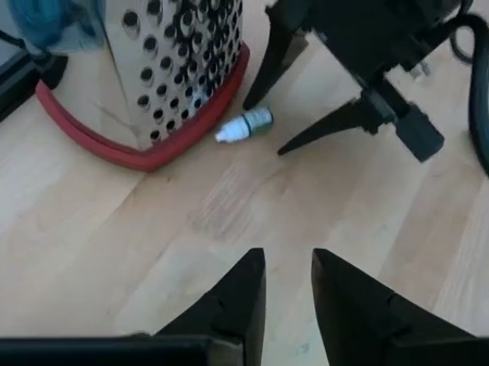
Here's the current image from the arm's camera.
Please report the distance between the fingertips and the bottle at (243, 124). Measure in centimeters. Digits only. 19.1
